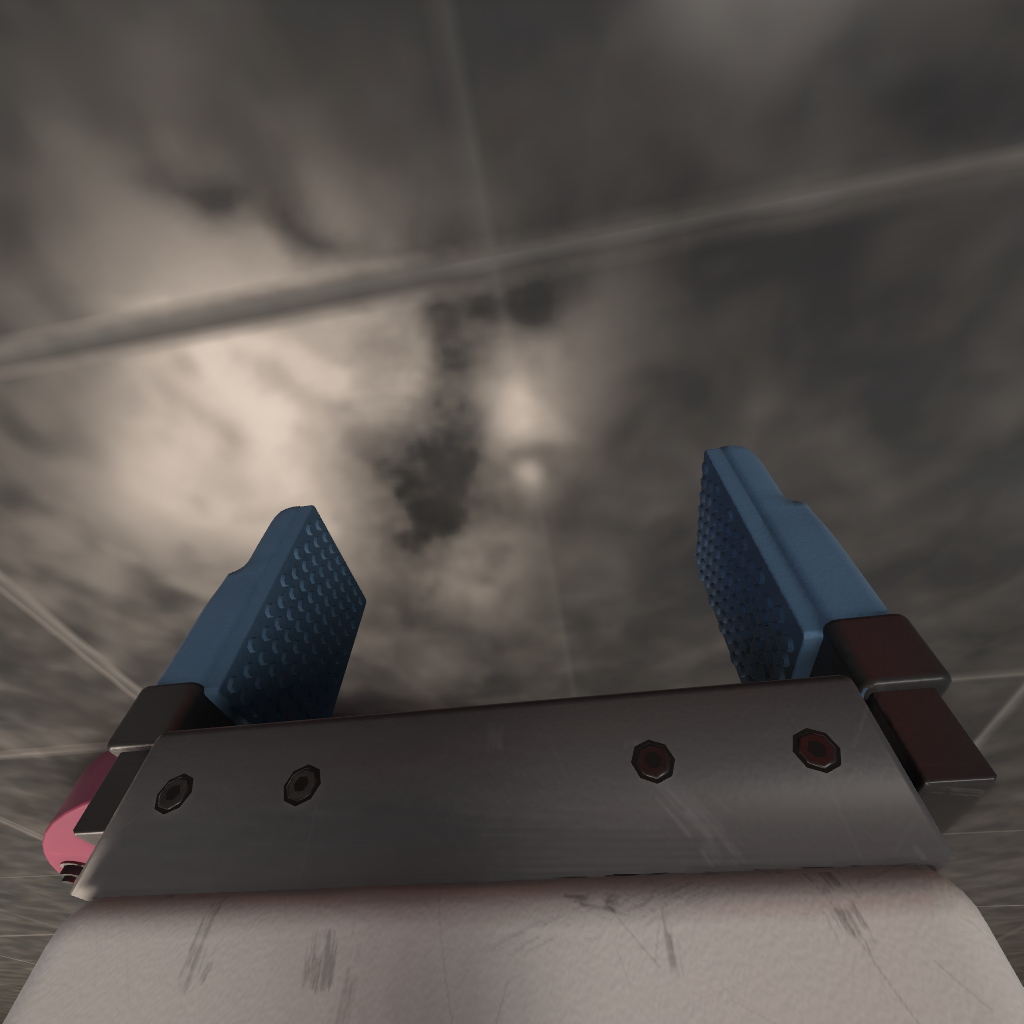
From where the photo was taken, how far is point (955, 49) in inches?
5.30

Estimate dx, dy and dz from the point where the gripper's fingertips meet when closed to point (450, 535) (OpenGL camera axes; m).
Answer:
(-0.031, -0.006, -0.119)

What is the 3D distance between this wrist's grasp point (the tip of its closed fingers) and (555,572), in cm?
14.0

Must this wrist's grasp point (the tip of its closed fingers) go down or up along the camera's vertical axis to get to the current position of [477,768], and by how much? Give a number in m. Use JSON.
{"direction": "down", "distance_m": 0.025}

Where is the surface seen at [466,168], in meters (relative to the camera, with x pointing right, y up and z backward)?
(-0.014, 0.106, -0.153)

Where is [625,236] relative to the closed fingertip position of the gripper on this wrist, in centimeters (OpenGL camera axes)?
(3.7, 9.7, -3.3)

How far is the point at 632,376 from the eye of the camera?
195 mm

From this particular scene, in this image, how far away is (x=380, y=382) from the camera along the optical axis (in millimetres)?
198

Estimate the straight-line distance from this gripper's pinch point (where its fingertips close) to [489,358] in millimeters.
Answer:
89

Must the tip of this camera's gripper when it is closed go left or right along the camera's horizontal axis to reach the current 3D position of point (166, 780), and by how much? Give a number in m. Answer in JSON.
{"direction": "left", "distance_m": 0.046}

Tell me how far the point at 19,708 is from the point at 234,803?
0.458 metres

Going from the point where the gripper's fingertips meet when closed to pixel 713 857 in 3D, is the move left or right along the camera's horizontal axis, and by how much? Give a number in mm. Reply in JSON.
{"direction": "right", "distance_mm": 20}

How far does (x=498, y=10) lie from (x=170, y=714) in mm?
180

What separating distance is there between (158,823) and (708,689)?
71mm

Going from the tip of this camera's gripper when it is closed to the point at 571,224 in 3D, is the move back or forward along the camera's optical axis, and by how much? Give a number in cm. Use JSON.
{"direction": "forward", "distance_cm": 3.1}

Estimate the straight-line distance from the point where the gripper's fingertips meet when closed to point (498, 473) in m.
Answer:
0.097

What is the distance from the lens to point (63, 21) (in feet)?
0.436

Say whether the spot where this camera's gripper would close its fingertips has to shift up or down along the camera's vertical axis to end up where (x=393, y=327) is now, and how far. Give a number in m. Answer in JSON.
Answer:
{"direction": "up", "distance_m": 0.074}

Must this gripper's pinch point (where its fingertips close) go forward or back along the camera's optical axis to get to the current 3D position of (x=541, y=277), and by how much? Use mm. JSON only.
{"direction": "forward", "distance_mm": 41}

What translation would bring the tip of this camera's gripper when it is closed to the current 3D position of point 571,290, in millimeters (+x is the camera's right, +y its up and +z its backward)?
(21, 84, -44)
